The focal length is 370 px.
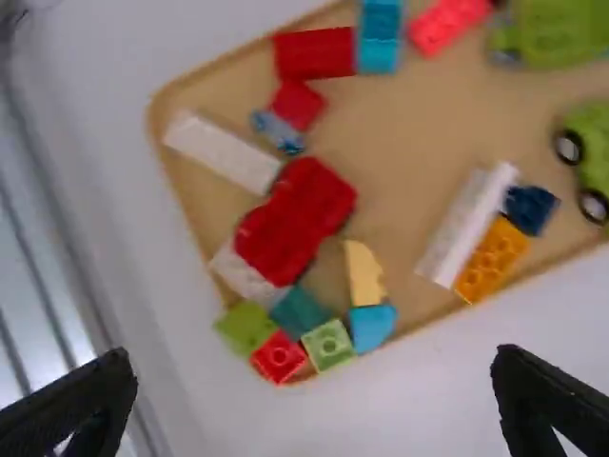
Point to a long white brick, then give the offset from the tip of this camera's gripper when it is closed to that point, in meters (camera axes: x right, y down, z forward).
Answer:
(467,226), offset (0.107, -0.039, 0.162)

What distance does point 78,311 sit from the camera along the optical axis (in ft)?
1.01

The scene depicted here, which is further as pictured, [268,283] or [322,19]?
[322,19]

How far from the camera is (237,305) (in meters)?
0.30

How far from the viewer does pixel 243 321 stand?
281 millimetres

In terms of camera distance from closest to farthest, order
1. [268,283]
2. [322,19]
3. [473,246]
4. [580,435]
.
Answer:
[580,435], [473,246], [268,283], [322,19]

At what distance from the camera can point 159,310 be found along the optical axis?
0.31m

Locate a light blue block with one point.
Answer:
[373,327]

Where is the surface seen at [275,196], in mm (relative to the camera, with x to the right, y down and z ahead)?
(-28, -27, 283)

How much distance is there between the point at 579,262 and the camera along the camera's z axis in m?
0.29

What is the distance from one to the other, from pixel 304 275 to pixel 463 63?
21.9 centimetres

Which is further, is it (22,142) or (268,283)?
(22,142)

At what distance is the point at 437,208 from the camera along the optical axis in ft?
0.99

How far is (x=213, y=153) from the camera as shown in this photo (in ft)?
1.00

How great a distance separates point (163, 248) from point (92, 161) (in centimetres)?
10.2

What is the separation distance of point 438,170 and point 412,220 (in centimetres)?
4.6

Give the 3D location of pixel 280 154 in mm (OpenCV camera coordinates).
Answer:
(-27, -65, 311)

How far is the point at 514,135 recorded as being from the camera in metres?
0.30

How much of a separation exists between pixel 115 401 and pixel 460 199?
244 millimetres
